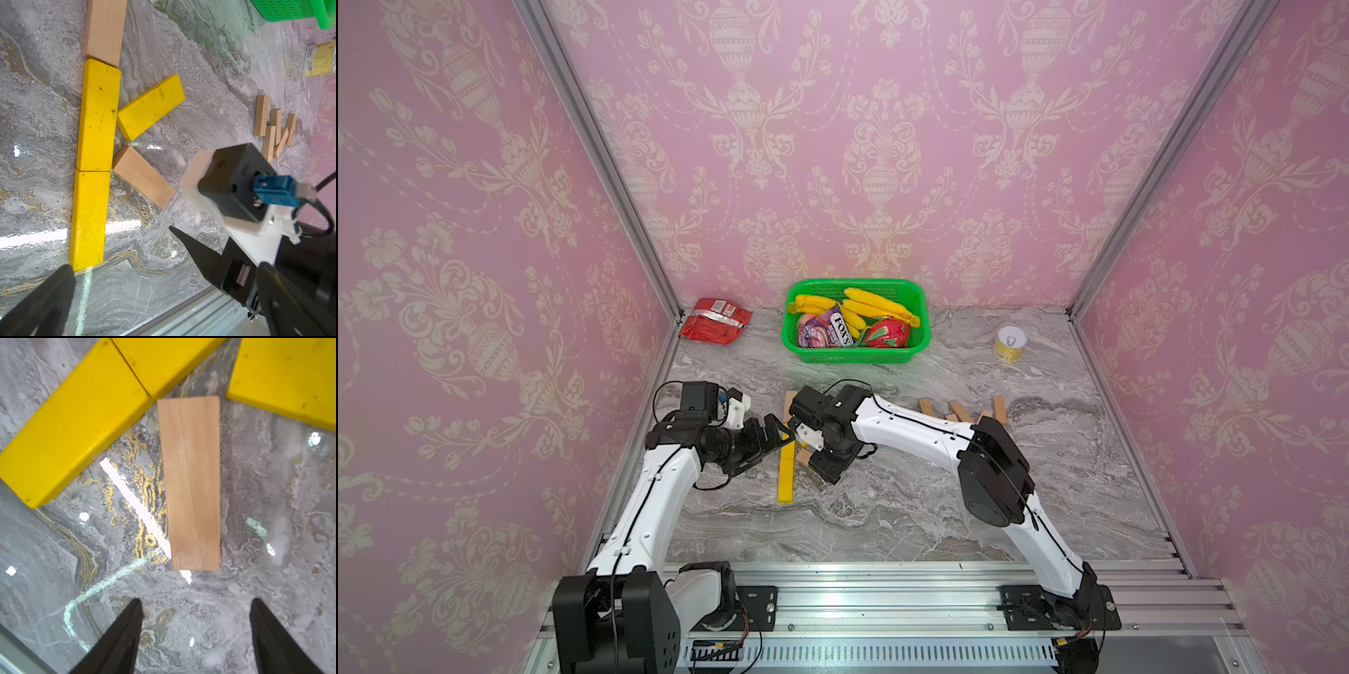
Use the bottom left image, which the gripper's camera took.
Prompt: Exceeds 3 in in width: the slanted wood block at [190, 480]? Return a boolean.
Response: false

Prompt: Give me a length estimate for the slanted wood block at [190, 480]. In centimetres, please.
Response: It measures roughly 8.8 cm.

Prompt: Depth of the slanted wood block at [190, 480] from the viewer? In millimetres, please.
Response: Depth: 99 mm.

